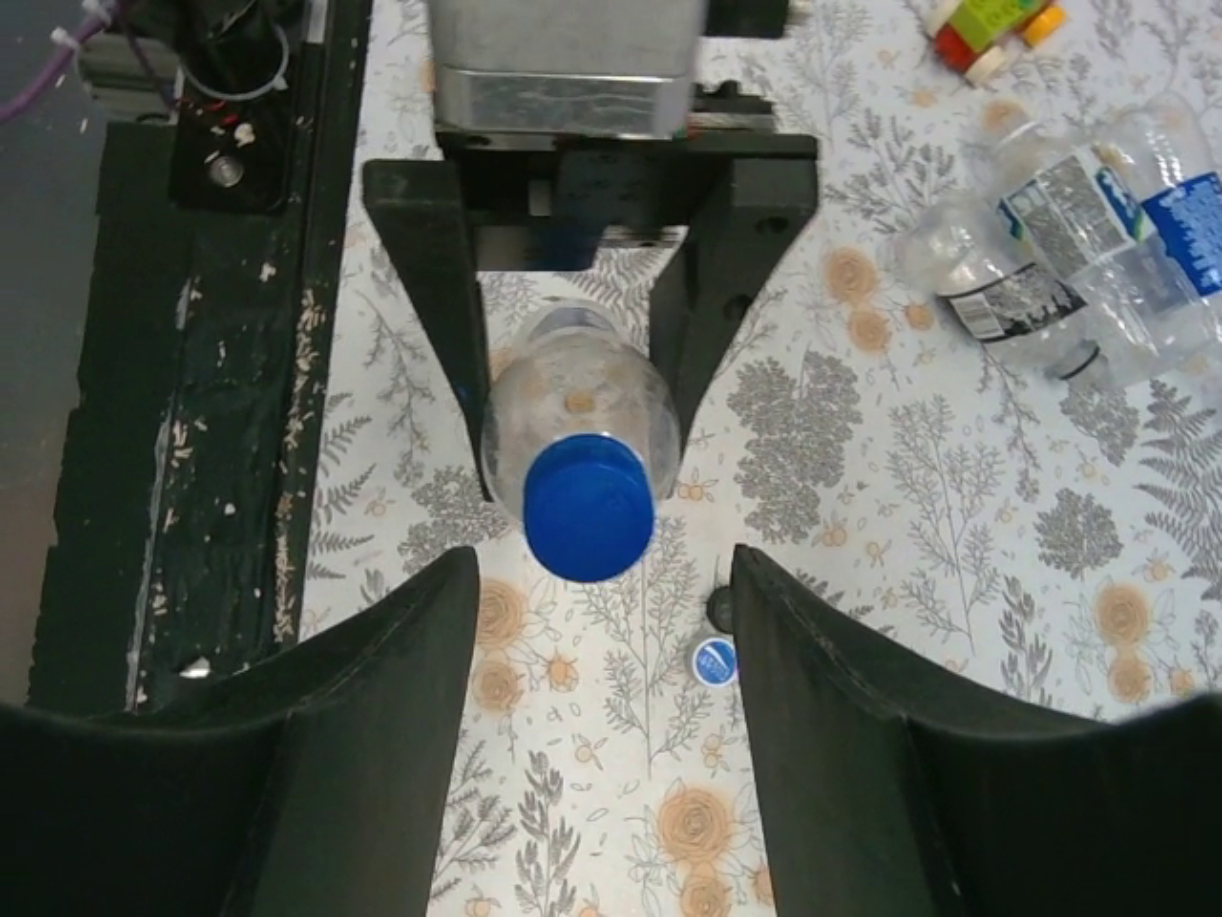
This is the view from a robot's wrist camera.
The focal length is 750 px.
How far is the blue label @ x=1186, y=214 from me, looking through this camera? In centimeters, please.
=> It's about 48.7 centimeters away.
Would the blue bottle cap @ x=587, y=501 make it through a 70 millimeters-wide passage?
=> Yes.
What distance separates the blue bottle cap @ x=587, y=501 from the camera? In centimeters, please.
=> Close to 16.4 centimeters.
